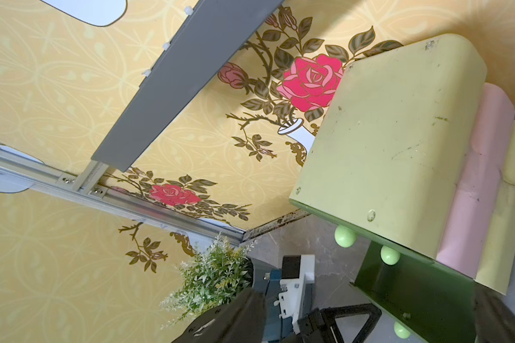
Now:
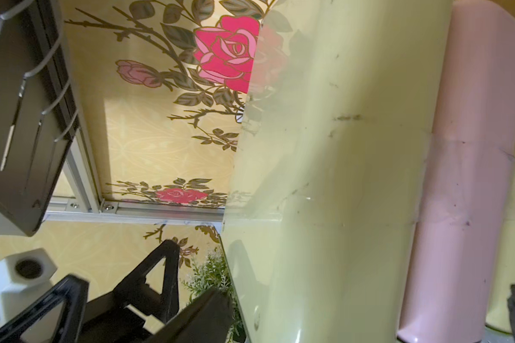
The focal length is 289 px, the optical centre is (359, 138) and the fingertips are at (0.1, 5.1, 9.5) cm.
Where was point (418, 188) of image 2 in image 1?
[460, 167]
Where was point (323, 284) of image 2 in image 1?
[420, 195]
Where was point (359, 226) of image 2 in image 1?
[438, 173]
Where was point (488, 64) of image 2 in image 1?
[496, 118]
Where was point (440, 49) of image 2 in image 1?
[478, 102]
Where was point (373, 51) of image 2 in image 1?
[456, 92]
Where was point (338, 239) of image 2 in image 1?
[430, 174]
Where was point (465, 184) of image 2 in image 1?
[479, 177]
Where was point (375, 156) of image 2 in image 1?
[450, 140]
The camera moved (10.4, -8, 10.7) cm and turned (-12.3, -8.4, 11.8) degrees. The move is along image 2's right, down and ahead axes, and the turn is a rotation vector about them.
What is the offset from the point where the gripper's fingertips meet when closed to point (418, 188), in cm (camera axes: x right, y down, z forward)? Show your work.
Match in image 1: (460, 167)
Lens distortion: small
Without the rotation = (460, 167) rotated by (12.3, 8.4, -11.8) degrees = (509, 77)
Disparity in y = 77 − 188 = -111 px
Pixels from centre = 77 − 138 = -61 px
Depth = (focal length × move down − pixels from centre × move ahead) ÷ disparity = (289 × (-8) − (-61) × 10.7) ÷ (-111) = (-2312 − (-652.7)) ÷ (-111) = -1659.3 ÷ (-111) = 14.9 cm
Right of the camera ≈ 3.1 cm
Down from the camera ≈ 2.4 cm
Offset = (right, down, depth) − fingertips = (3.1, 2.4, 14.9) − (0.1, 5.1, 9.5) = (3.0, -2.7, 5.4) cm
Between the fingers? no
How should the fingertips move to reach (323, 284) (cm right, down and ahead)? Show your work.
Match in image 1: (420, 195)
Lens distortion: small
Without the rotation = (420, 195) rotated by (12.3, 8.4, -11.8) degrees = (469, 115)
Disparity in y = 115 − 284 = -169 px
Pixels from centre = 115 − 138 = -23 px
Depth = (focal length × move down − pixels from centre × move ahead) ÷ disparity = (289 × (-8) − (-23) × 10.7) ÷ (-169) = (-2312 − (-246.1)) ÷ (-169) = -2065.9 ÷ (-169) = 12.2 cm
Right of the camera ≈ -1.5 cm
Down from the camera ≈ 5.7 cm
Offset = (right, down, depth) − fingertips = (-1.5, 5.7, 12.2) − (0.1, 5.1, 9.5) = (-1.6, 0.6, 2.7) cm
Between the fingers? no
